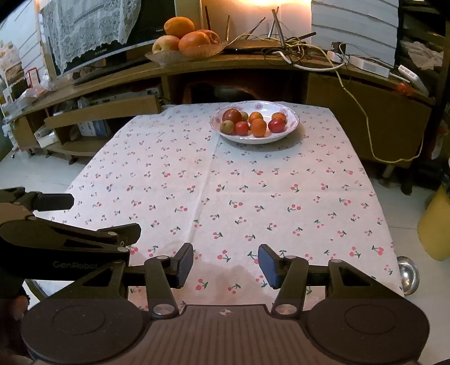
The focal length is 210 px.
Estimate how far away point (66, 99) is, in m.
0.536
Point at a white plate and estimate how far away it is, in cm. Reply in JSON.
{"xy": [266, 108], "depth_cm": 45.1}
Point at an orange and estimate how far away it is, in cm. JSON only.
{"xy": [258, 124], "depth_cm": 37.4}
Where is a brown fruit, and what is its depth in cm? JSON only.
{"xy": [232, 114], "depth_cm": 39.9}
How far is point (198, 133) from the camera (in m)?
0.436
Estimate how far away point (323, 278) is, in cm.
8.1
